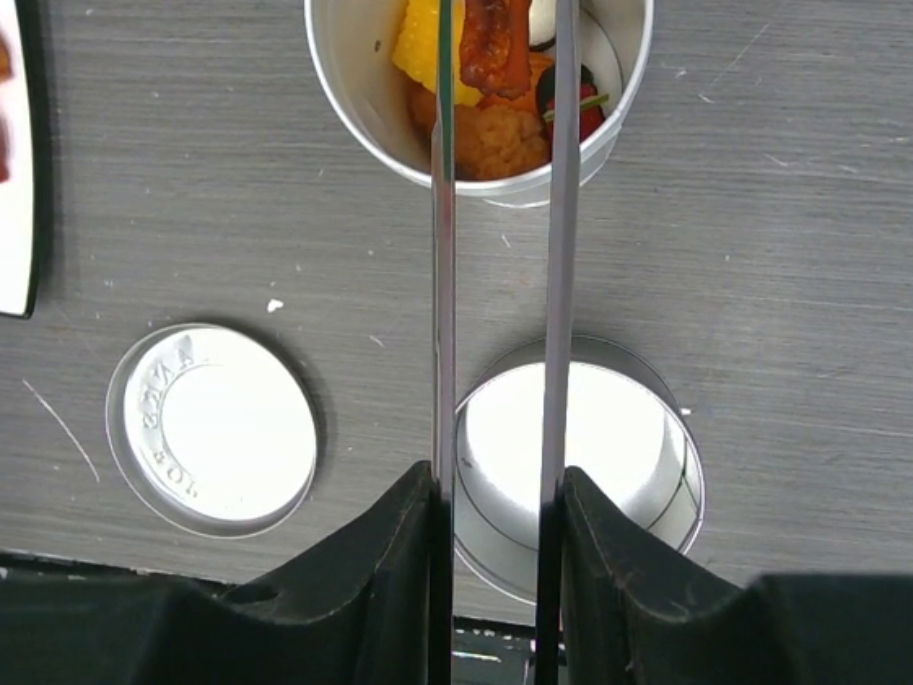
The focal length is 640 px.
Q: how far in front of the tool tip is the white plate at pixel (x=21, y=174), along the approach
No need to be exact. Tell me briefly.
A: Around 10 in forward.
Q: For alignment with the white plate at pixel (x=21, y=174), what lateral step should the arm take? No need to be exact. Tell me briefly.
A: It's 11 in left.
